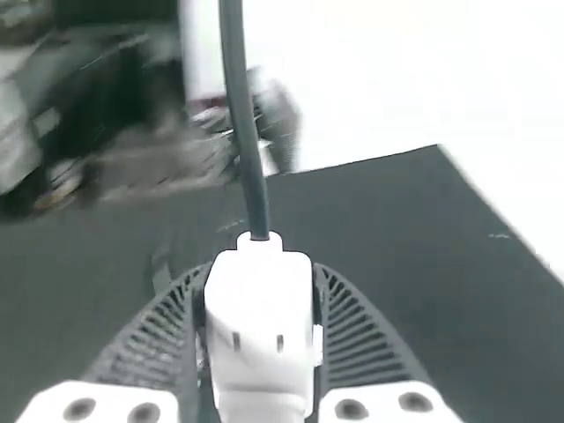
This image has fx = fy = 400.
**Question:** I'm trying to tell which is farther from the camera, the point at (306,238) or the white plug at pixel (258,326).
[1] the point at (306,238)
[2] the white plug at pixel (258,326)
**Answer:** [1] the point at (306,238)

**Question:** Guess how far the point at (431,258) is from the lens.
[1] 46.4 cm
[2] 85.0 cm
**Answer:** [1] 46.4 cm

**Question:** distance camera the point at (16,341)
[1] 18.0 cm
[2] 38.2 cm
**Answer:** [2] 38.2 cm

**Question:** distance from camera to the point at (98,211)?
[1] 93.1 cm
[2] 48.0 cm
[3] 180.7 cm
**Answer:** [2] 48.0 cm

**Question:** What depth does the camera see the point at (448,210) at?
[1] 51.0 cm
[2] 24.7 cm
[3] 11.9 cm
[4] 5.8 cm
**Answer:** [1] 51.0 cm

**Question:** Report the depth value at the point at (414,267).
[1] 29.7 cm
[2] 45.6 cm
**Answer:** [2] 45.6 cm

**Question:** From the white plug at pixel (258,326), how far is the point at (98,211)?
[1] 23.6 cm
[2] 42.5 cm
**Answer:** [2] 42.5 cm

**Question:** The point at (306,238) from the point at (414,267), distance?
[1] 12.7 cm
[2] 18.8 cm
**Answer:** [1] 12.7 cm

